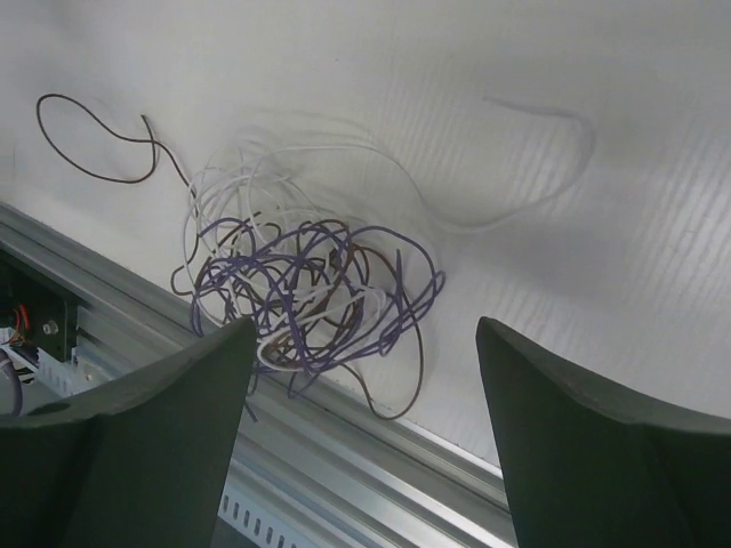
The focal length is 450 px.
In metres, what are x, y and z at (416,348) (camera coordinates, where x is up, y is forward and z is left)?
(-0.041, 0.248, -0.029)

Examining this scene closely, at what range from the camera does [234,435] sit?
128mm

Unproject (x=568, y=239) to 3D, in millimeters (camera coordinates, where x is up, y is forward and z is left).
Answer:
(17, 201, -93)

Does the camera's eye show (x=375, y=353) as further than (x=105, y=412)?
Yes

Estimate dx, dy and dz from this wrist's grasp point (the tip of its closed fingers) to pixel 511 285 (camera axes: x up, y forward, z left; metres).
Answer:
(0.013, 0.068, -0.073)

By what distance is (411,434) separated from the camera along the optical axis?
10.28 inches

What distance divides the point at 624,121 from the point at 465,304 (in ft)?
0.353

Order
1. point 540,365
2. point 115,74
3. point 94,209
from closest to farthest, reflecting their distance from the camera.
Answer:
1. point 540,365
2. point 115,74
3. point 94,209

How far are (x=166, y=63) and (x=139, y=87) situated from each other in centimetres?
3.1

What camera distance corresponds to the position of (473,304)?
22.7 centimetres

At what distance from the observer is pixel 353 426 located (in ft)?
0.923

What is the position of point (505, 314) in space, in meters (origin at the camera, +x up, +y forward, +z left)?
(-0.019, 0.221, -0.070)

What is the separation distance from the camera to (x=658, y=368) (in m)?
0.195

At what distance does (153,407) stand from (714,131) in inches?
8.36

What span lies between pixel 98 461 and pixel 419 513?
0.248 metres

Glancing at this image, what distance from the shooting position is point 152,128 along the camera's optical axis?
30.4 centimetres

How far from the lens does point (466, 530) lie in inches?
10.09

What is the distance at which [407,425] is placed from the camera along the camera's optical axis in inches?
10.28

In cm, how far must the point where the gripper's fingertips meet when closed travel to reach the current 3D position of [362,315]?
10.9

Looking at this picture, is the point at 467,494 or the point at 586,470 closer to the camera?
the point at 586,470

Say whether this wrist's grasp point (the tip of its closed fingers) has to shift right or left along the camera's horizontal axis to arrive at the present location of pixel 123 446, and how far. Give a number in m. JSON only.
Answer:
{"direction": "left", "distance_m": 0.037}

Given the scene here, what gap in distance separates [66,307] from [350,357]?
10.99 inches

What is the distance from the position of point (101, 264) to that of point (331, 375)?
227 millimetres

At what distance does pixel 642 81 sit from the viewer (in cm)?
17.7

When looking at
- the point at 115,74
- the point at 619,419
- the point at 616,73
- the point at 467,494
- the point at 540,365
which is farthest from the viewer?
the point at 115,74

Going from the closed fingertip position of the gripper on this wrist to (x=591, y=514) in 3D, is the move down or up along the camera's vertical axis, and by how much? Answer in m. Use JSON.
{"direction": "down", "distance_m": 0.023}
